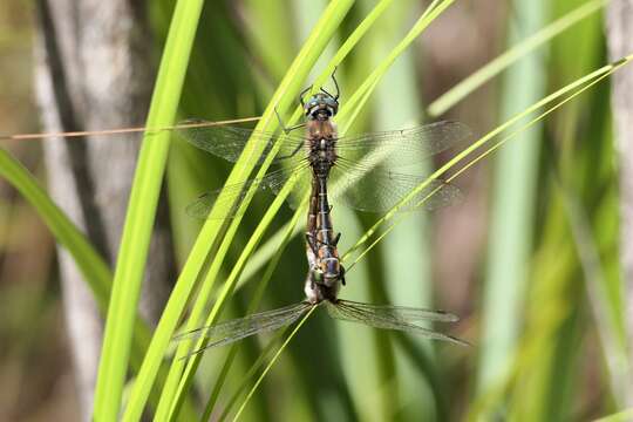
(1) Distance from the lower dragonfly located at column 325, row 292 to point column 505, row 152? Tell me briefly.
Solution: Approximately 8.5 cm.
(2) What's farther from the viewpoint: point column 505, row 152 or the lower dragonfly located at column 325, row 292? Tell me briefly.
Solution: Point column 505, row 152 is farther.
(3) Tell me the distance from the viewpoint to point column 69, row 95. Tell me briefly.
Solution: Roughly 27.8 cm from the viewpoint.
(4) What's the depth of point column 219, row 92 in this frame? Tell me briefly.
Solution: It's 29.7 cm away.
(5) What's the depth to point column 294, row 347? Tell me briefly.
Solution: Depth: 31.0 cm.
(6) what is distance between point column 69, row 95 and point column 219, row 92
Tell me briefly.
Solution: approx 3.5 cm
